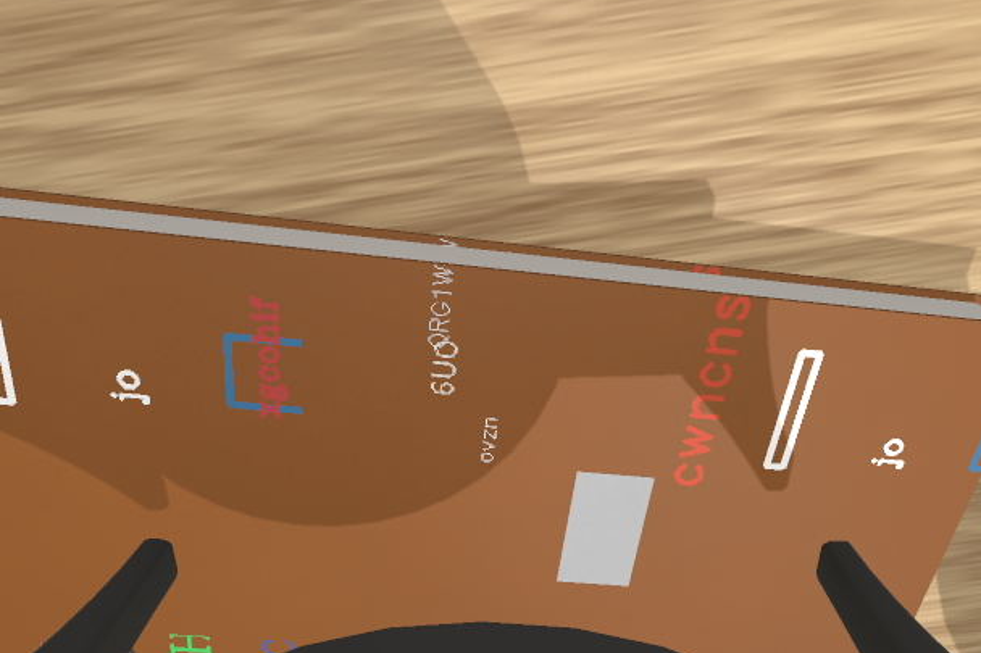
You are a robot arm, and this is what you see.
Estimate the distance between the fingertips and the book. Use cm.
=> 2.0
The spot at pixel (365, 176), relative to the gripper: left side or right side?
=> left
The gripper must shift which way to line up with the spot at pixel (751, 252), left or right?
=> right
Q: lateral offset of the spot at pixel (807, 54) from the end effector's fingertips. Use cm.
=> right by 5.1
How much further along its pointing direction must the tool tip go to reach the level of the spot at pixel (365, 176) (cm)?
=> 2.8
wrist view, how much up or down to line the jaws with the spot at pixel (807, 54) (cm)?
=> up by 7.8
In this wrist-cam shot, should you move up or down to point straight at the spot at pixel (751, 252)?
=> up
Forward distance along the gripper's pointing direction, fingertips to the spot at pixel (751, 252) (cm)?
=> 3.1
